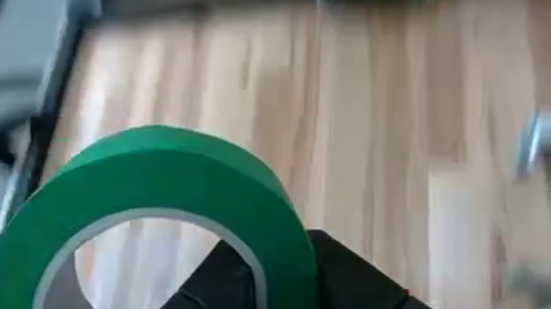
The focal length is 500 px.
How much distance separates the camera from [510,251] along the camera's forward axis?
1.312 feet

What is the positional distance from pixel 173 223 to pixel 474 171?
277 millimetres

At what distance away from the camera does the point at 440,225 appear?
422 millimetres

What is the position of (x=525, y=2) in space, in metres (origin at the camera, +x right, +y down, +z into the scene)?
(0.237, -0.145, 0.502)

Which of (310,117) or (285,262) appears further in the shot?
(310,117)

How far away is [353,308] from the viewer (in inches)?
2.85

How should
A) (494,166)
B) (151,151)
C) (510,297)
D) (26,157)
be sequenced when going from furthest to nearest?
(26,157), (494,166), (510,297), (151,151)

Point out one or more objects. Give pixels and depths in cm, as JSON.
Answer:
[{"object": "green tape roll", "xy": [148, 257], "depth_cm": 47.1}]

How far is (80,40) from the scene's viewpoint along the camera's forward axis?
640mm

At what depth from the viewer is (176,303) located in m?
0.070

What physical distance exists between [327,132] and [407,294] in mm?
414

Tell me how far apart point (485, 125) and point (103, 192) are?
1.422 ft

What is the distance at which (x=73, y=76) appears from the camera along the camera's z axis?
2.013 ft

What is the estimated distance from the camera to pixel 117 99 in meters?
0.575

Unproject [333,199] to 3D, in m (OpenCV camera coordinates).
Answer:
(0.051, 0.041, 0.455)

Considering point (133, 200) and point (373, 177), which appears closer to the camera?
point (133, 200)

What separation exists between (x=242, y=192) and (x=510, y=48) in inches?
18.76

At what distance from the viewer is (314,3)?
1.864 feet
